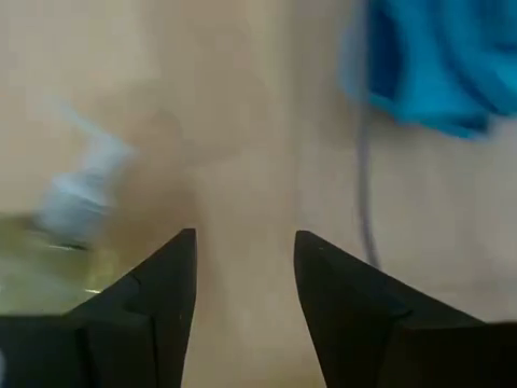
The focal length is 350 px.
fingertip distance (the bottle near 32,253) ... 5 inches
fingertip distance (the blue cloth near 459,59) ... 5 inches
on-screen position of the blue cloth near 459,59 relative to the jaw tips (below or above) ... above
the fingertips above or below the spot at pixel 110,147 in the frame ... below
